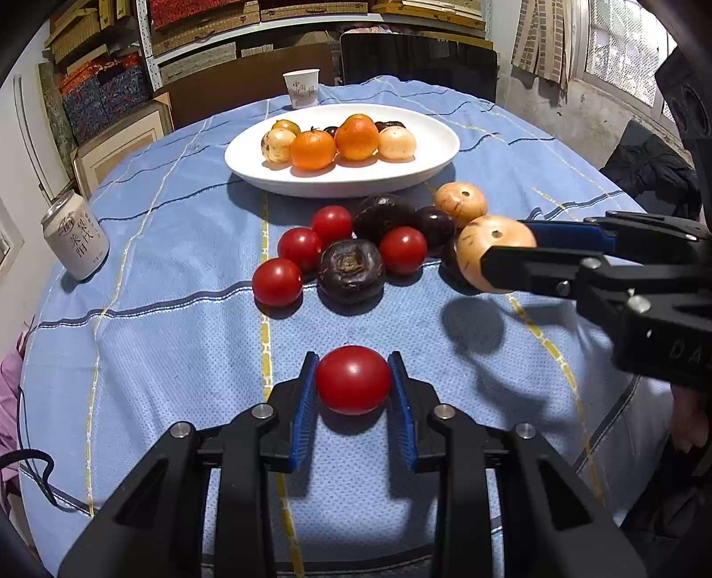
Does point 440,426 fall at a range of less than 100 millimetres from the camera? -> yes
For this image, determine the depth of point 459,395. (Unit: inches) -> about 4.9 inches
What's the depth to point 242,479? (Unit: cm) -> about 5.0 centimetres
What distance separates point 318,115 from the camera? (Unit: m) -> about 0.334 metres
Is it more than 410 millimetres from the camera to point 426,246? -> no
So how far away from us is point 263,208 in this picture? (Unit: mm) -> about 231 millimetres
